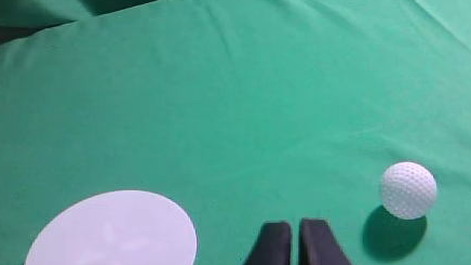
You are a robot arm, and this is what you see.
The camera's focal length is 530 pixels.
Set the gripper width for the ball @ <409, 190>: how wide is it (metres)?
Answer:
Roughly 0.037 metres.
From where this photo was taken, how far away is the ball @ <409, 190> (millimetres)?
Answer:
About 361 millimetres.
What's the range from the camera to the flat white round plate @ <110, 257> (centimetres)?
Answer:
About 38.7 centimetres from the camera.
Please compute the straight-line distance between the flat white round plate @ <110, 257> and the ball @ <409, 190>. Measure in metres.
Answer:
Around 0.219 metres, point to point.
